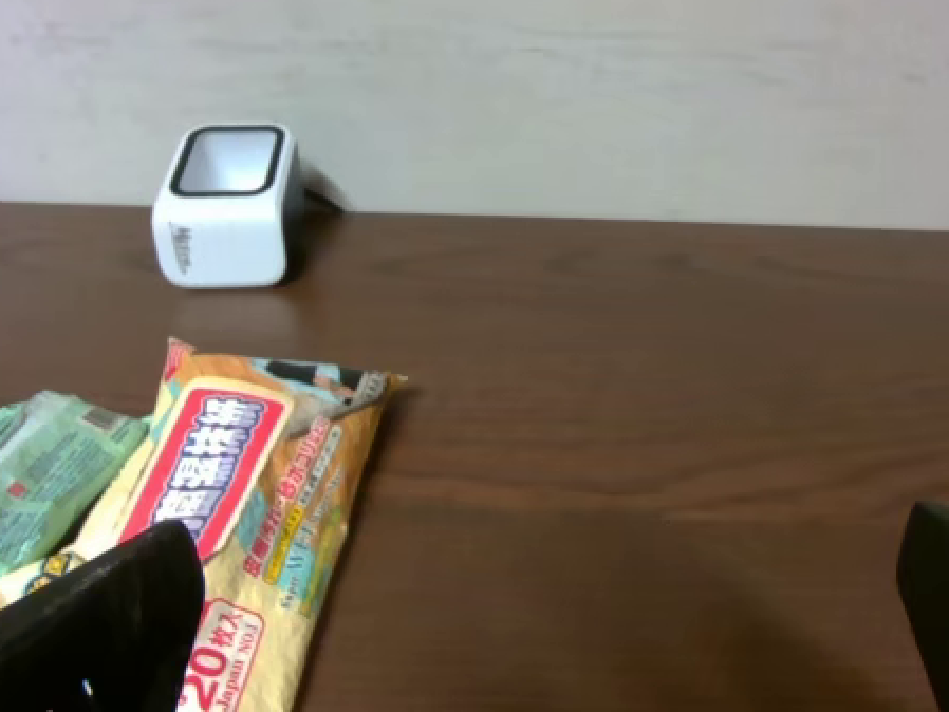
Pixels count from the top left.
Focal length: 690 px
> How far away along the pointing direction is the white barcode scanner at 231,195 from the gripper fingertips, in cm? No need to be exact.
39 centimeters
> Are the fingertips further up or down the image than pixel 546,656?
up
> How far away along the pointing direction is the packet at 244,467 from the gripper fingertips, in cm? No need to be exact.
15 centimeters
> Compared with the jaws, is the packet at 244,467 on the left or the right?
left
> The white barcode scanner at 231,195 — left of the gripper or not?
yes
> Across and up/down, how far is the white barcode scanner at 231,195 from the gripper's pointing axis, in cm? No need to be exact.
21 centimeters left / 4 centimeters down
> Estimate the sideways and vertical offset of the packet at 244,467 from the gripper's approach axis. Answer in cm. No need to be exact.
12 centimeters left / 9 centimeters down
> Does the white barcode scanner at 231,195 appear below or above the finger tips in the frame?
above
